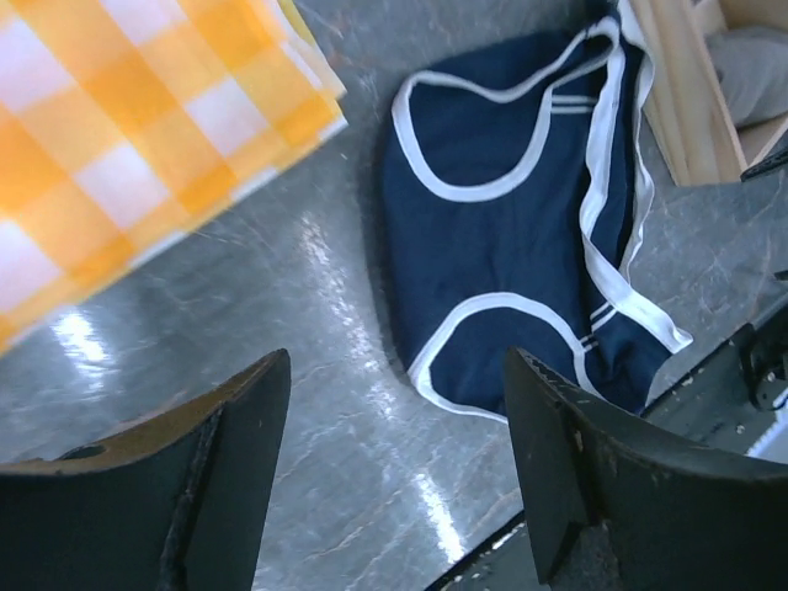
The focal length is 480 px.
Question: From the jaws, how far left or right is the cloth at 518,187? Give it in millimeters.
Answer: right by 72 millimeters

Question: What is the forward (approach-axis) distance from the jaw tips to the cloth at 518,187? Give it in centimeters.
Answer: 15.2 centimeters

